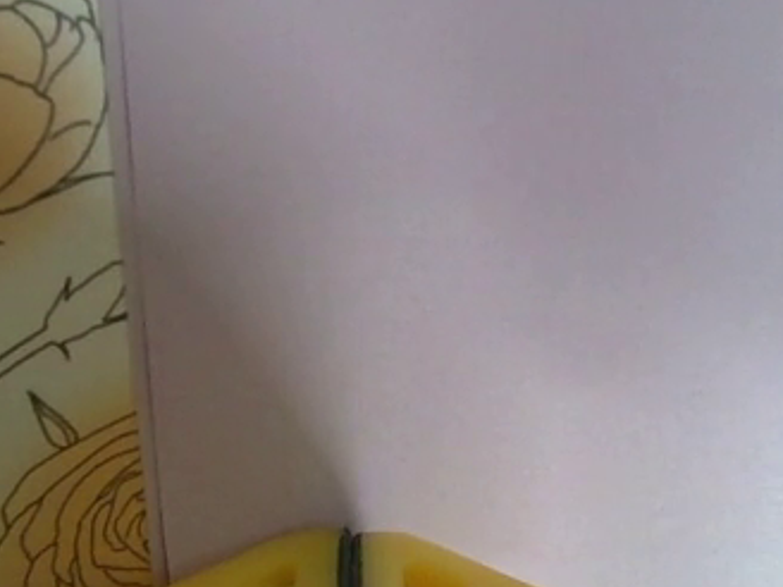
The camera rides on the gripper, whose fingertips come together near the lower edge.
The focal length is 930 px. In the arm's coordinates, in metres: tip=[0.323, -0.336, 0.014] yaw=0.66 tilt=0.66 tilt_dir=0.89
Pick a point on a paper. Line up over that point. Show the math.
Paper: at (583, 141)
Going straight down, the gripper lands at: (339, 572)
Offset right in the picture ≈ 0.032 m
Offset up in the picture ≈ 0.041 m
Picture right, in the arm's axes = (cos(yaw), sin(yaw)) = (cos(0.66), sin(0.66)) = (0.790, 0.613)
Picture up, in the arm's axes = (-sin(yaw), cos(yaw)) = (-0.613, 0.790)
Move = offset right · picture right + offset up · picture up = 0.032 · (0.790, 0.613) + 0.041 · (-0.613, 0.790) = (0.000, 0.052) m
Target = tip + move = (0.323, -0.336) + (0.000, 0.052) = (0.323, -0.284) m
Length of the move = √(0.000² + 0.052²) = 0.052 m
Lined up to begin with (within 0.02 m)? 0.052 ≥ 0.02, so no
